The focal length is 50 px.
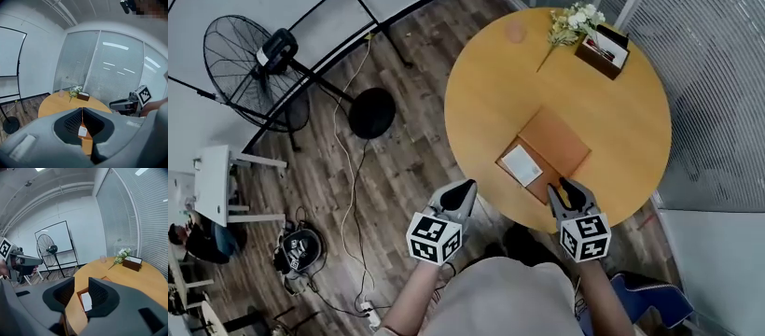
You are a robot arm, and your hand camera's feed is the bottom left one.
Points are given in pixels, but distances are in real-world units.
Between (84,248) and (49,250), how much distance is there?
1.24 m

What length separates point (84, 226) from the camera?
5.948 feet

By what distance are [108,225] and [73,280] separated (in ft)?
5.27

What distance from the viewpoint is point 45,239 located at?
1.11 m

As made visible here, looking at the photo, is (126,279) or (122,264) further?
(122,264)

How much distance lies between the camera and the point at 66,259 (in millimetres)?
2044

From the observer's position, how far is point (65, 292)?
0.07 m

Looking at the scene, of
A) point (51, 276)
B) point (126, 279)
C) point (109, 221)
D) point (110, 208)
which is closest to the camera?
point (126, 279)

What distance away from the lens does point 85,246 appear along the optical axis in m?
2.00

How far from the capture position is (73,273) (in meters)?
1.86

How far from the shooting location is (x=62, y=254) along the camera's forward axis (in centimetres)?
198.4

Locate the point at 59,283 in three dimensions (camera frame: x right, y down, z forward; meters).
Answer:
(-0.038, 0.049, 0.069)

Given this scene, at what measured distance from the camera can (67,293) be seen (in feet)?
0.24

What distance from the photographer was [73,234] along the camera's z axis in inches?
73.73

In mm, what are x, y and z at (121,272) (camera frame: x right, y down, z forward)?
(401, 222, 472)

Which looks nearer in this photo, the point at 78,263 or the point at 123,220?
the point at 123,220

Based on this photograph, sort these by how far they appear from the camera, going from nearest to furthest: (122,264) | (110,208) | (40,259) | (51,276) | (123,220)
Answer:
(40,259), (122,264), (123,220), (110,208), (51,276)

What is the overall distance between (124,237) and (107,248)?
87.2cm

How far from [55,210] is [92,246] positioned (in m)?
2.06

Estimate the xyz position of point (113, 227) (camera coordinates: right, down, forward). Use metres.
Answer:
(0.717, -0.589, 1.115)

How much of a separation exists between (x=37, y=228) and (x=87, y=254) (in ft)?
8.01

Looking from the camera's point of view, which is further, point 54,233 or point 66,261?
point 66,261

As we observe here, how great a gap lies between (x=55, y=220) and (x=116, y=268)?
2.34 meters
